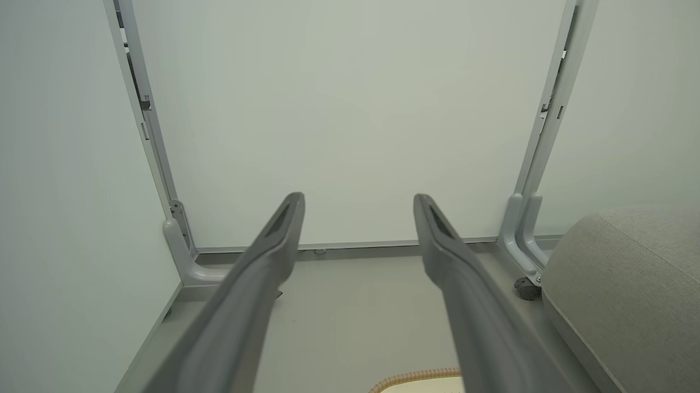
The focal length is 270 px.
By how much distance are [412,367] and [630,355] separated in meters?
0.38

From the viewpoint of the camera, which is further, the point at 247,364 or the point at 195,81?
the point at 195,81

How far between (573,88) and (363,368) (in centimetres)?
86.1

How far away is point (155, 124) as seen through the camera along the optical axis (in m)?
0.61

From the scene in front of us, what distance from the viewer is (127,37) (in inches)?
20.76

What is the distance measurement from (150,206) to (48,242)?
21.4cm

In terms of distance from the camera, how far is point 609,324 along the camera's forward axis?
0.46 metres

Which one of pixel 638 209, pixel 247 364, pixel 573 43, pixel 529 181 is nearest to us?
pixel 247 364

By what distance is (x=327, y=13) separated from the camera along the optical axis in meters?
0.56

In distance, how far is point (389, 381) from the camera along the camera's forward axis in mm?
416

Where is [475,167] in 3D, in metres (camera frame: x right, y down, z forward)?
(0.351, -0.082, 0.759)

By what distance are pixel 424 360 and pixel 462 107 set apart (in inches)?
23.74

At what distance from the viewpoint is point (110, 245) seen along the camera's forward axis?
1.460 feet

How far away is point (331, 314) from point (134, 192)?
51.3cm

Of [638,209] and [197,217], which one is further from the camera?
[197,217]

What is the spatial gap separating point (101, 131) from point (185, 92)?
221mm

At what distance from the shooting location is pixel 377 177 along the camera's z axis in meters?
0.74

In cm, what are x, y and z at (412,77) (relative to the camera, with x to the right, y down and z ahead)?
(14.9, -28.3, 63.4)

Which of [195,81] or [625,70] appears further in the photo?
[625,70]

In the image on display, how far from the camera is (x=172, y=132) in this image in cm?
63.2

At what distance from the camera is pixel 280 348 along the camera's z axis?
62.0 cm

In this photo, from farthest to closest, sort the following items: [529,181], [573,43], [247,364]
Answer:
1. [529,181]
2. [573,43]
3. [247,364]

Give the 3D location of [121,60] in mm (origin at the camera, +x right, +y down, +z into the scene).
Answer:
(-406, -242, 459)
